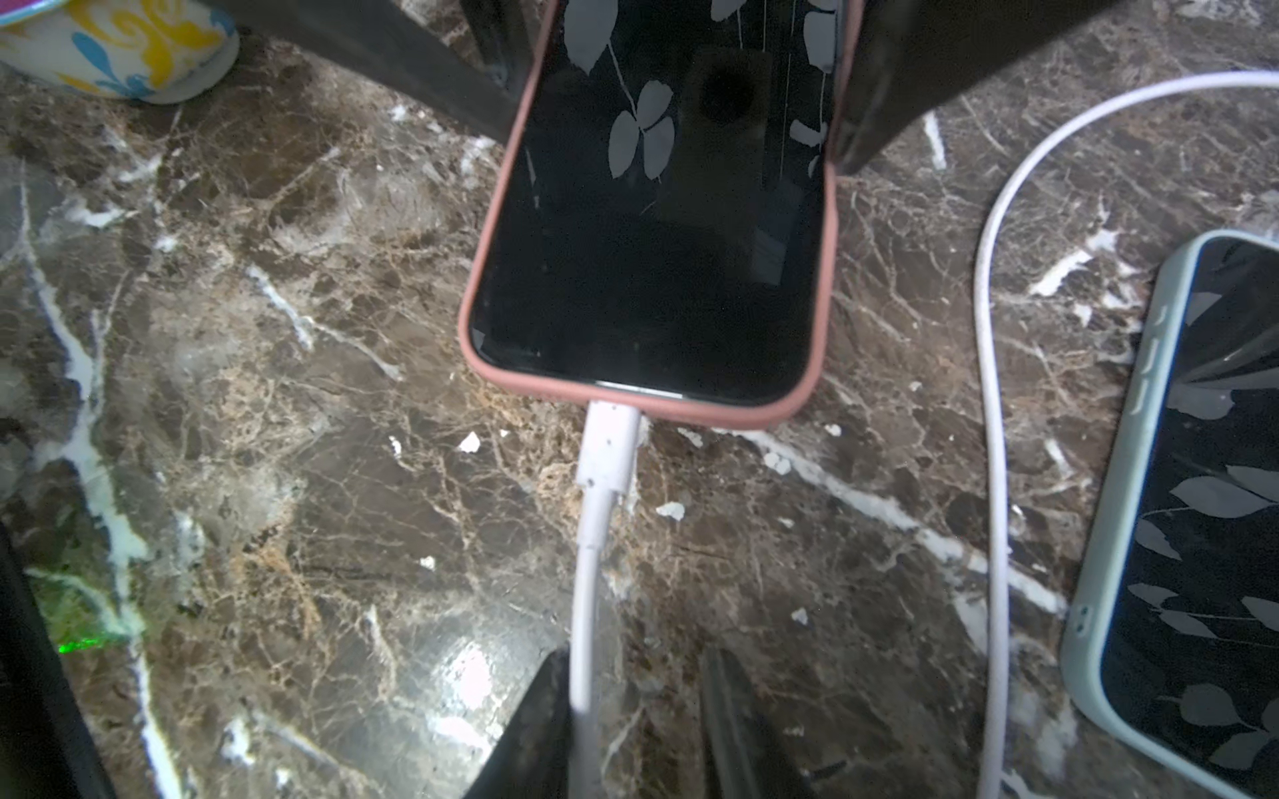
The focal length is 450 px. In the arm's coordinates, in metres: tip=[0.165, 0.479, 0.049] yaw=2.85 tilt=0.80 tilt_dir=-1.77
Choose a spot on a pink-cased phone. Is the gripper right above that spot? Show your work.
Pink-cased phone: at (658, 228)
Going straight down, the gripper lands at: (646, 642)
Offset right in the image ≈ 0.007 m
Offset up in the image ≈ 0.078 m
Image right, in the arm's axes = (cos(yaw), sin(yaw)) = (cos(2.85), sin(2.85)) = (-0.958, 0.287)
Image up, in the arm's axes = (-sin(yaw), cos(yaw)) = (-0.287, -0.958)
Move = offset right * image right + offset up * image up = 0.007 * (-0.958, 0.287) + 0.078 * (-0.287, -0.958) = (-0.029, -0.073) m
Goal = tip + move = (0.165, 0.479) + (-0.029, -0.073) = (0.136, 0.406) m
Distance to move = sqrt((-0.029)^2 + (-0.073)^2) = 0.079 m
Lined up (within 0.02 m)? 0.079 >= 0.02, so no
